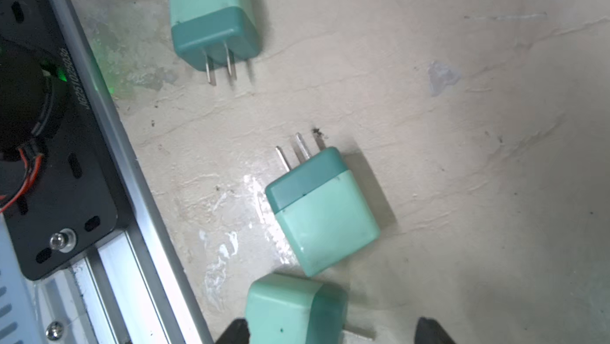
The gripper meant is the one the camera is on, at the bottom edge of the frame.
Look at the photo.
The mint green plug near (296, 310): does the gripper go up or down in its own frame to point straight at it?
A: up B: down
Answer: B: down
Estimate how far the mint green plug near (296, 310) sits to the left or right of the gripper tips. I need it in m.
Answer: left 0.018 m
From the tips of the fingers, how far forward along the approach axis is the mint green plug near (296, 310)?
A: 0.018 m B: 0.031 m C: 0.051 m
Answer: B: 0.031 m
